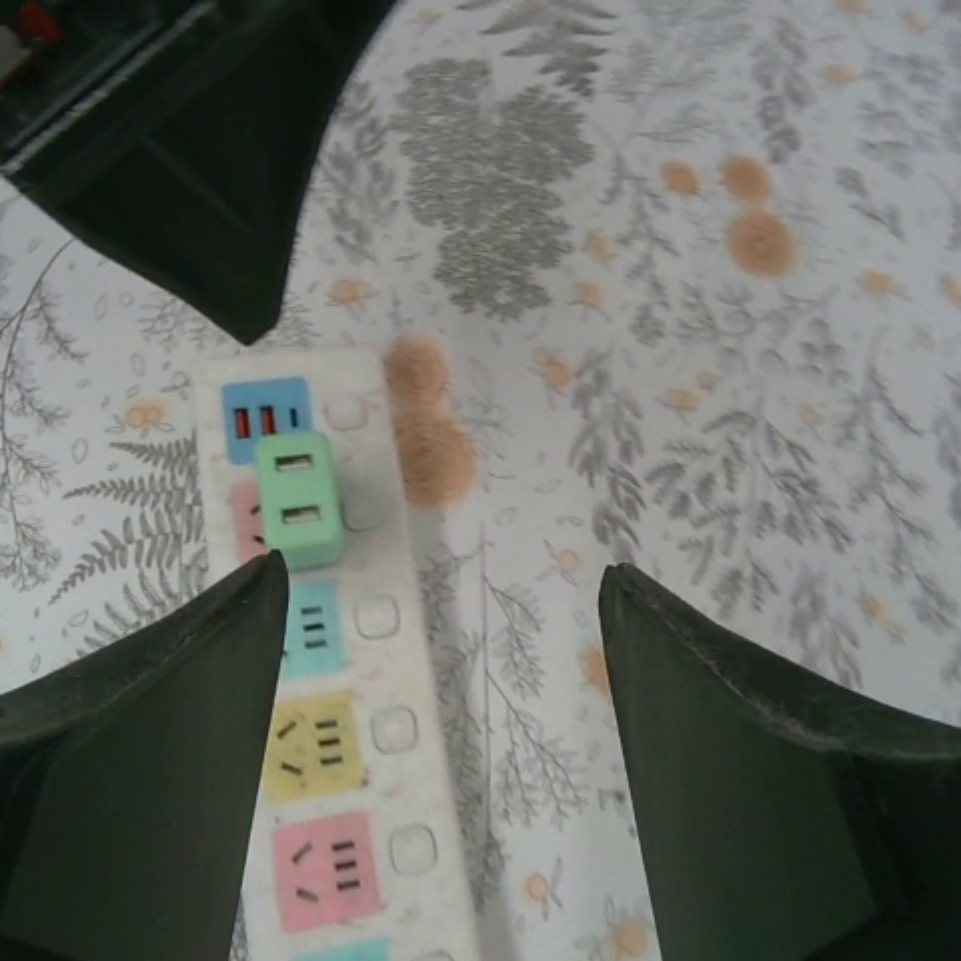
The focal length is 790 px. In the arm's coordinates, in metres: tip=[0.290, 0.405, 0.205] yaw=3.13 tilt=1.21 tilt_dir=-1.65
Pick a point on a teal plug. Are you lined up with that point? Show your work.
Teal plug: at (299, 495)
Where the gripper would land, going straight down: (373, 664)
Offset right in the picture: about -0.030 m
Offset up in the picture: about 0.050 m
Picture right, in the arm's axes = (cos(yaw), sin(yaw)) = (cos(3.13), sin(3.13)) = (-1.000, 0.012)
Picture up, in the arm's axes = (-sin(yaw), cos(yaw)) = (-0.012, -1.000)
Move = offset right * picture right + offset up * picture up = -0.030 * (-1.000, 0.012) + 0.050 * (-0.012, -1.000) = (0.029, -0.050) m
Goal = tip + move = (0.290, 0.405) + (0.029, -0.050) = (0.319, 0.355) m
Length of the move = sqrt(0.029^2 + (-0.050)^2) = 0.058 m
Lined up (within 0.02 m)? 0.058 >= 0.02, so no
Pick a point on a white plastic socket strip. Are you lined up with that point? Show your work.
White plastic socket strip: at (357, 861)
Where the gripper would land, going straight down: (373, 664)
Offset right in the picture: about -0.003 m
Offset up in the picture: about -0.067 m
Picture right, in the arm's axes = (cos(yaw), sin(yaw)) = (cos(3.13), sin(3.13)) = (-1.000, 0.012)
Picture up, in the arm's axes = (-sin(yaw), cos(yaw)) = (-0.012, -1.000)
Move = offset right * picture right + offset up * picture up = -0.003 * (-1.000, 0.012) + (-0.067) * (-0.012, -1.000) = (0.004, 0.067) m
Goal = tip + move = (0.290, 0.405) + (0.004, 0.067) = (0.294, 0.472) m
Length of the move = sqrt(0.004^2 + 0.067^2) = 0.067 m
Lined up (within 0.02 m)? 0.067 >= 0.02, so no
